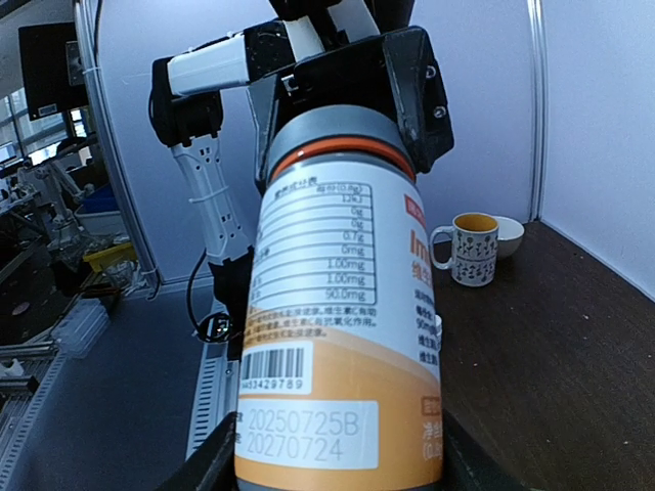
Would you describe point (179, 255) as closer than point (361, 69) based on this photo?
No

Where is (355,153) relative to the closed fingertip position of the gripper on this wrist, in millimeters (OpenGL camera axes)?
(5, 79, -1)

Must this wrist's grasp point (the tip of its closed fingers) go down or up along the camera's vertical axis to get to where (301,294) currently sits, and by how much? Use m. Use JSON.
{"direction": "up", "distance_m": 0.043}

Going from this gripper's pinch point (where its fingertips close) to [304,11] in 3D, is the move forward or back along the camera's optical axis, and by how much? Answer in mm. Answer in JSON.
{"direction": "forward", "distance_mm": 54}

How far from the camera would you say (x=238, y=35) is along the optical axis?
0.933 feet

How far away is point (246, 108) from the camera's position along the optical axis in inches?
25.82

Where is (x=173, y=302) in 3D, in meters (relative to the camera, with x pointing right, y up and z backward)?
(-0.349, -0.130, -0.703)

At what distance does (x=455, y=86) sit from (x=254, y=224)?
0.553 metres

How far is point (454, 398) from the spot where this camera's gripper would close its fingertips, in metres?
0.388

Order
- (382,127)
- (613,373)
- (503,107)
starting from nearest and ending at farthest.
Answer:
1. (382,127)
2. (613,373)
3. (503,107)

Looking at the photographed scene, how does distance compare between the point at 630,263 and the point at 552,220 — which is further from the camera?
the point at 552,220

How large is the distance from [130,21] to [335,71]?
2.132 feet

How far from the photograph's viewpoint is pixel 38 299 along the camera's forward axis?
2228mm

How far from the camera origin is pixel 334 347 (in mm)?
69

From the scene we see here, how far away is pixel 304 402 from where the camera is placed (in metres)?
0.064

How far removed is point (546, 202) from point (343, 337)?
955mm

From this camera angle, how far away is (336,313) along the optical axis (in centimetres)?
7.2

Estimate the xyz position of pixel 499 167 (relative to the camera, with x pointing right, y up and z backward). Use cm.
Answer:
(42.8, 19.4, -80.5)

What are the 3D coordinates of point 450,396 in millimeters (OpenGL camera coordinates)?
(159, -206, -417)

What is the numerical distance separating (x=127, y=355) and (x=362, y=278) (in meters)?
0.652

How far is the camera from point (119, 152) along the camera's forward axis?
0.633m

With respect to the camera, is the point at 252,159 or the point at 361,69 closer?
the point at 361,69

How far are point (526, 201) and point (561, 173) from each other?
146 mm

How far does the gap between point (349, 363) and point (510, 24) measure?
0.903m

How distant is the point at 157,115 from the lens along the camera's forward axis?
0.413m

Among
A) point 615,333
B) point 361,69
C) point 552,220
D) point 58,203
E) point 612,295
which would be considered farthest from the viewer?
point 58,203

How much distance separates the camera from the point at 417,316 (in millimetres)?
78
